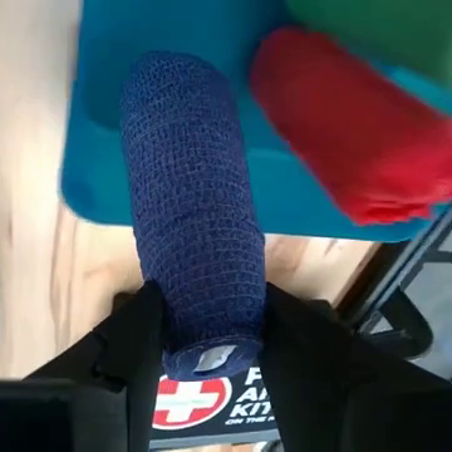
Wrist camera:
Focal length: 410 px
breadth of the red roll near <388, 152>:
0.039 metres
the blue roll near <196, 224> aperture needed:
0.033 metres
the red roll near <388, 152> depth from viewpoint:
0.123 metres
